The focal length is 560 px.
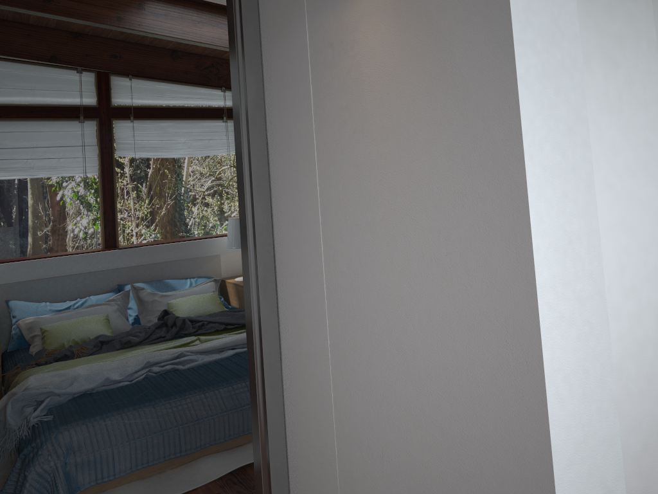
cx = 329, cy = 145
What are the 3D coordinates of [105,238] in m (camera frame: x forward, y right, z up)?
(5.08, -2.03, -0.85)

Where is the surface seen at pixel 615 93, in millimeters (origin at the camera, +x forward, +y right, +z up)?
(1882, 963, 173)

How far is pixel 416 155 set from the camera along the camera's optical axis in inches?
37.5

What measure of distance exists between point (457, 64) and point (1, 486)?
3.11 m

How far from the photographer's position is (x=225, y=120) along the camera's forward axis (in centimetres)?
576

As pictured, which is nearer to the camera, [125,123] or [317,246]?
[317,246]

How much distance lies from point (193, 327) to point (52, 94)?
97.9 inches

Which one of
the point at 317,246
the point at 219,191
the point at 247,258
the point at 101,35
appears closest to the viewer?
the point at 317,246

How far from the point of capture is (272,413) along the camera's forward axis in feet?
4.46

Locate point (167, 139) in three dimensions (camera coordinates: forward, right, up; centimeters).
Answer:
(544, -157, 6)

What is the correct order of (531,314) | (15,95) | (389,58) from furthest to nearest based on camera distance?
(15,95), (389,58), (531,314)

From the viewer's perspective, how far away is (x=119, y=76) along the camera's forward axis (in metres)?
5.26

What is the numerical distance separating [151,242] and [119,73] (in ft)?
5.35

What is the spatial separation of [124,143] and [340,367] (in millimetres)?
4508

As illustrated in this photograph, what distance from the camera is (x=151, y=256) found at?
5.16 meters

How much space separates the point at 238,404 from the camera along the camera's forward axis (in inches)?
119

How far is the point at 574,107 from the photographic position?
84 cm

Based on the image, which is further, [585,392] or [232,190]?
[232,190]

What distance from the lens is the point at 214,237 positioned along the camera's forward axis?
552 cm

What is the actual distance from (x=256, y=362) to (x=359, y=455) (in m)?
0.37

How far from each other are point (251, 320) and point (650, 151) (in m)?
1.50

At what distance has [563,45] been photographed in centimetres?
84

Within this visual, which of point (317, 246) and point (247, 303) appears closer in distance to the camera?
point (317, 246)
